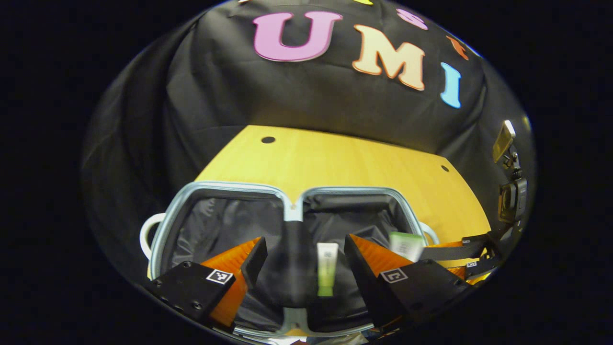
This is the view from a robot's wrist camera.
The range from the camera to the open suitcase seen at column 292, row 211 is 23.4 cm.
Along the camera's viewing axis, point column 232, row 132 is 64.3 cm out.
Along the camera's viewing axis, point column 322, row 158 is 49.2 cm out.
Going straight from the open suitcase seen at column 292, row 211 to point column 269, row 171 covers 21.6 cm.
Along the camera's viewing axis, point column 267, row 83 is 47.5 cm out.
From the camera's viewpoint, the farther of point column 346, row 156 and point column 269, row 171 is point column 346, row 156.
